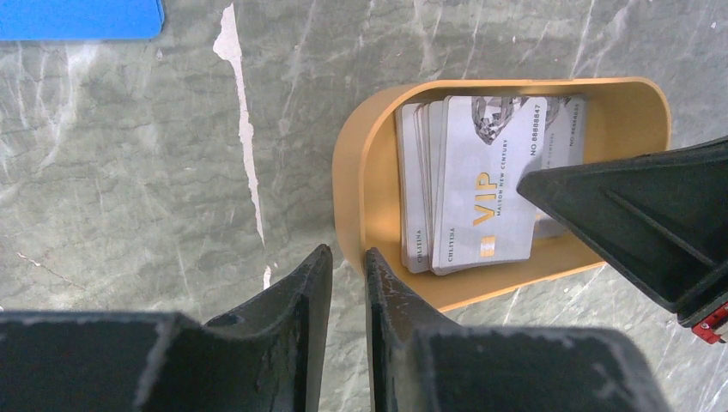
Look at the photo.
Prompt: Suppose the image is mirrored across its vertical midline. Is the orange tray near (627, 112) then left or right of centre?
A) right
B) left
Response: B)

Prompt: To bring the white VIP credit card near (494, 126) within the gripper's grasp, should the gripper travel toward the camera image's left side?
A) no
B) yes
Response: A)

